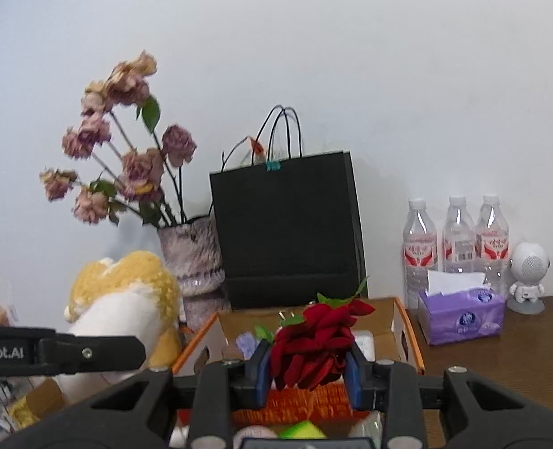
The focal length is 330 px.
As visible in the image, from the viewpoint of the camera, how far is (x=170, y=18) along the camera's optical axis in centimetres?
69.4

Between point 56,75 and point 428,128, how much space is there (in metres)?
1.103

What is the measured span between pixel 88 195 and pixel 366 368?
61.6cm

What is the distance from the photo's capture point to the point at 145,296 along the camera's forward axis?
19.8 centimetres

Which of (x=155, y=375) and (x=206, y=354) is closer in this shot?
(x=155, y=375)

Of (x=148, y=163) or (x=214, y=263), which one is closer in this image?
(x=148, y=163)

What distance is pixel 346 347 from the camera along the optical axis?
0.117 metres

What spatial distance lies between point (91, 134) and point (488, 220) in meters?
0.721

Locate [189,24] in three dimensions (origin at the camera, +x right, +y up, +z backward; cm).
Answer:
(-21.7, 48.5, -68.3)

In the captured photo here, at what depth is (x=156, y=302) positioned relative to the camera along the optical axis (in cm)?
20.1

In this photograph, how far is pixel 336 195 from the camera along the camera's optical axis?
53.6 centimetres

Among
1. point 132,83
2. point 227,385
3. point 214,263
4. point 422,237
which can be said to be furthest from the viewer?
point 214,263

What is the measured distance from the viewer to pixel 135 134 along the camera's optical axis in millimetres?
787

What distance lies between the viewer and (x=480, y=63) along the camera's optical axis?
50.7cm

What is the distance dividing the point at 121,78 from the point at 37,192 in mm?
874

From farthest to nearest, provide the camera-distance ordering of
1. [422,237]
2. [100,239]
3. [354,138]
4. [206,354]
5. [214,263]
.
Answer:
1. [100,239]
2. [214,263]
3. [354,138]
4. [422,237]
5. [206,354]

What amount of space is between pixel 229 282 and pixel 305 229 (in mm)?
188

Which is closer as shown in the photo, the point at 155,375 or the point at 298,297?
the point at 155,375

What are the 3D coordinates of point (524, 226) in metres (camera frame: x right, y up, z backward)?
(0.494, 0.013, -0.538)

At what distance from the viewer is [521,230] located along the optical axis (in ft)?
1.779

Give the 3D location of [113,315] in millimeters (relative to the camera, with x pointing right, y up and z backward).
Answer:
(-97, -50, -175)

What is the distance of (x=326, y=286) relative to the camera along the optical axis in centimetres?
56.9

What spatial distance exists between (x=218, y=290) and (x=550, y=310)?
698 mm
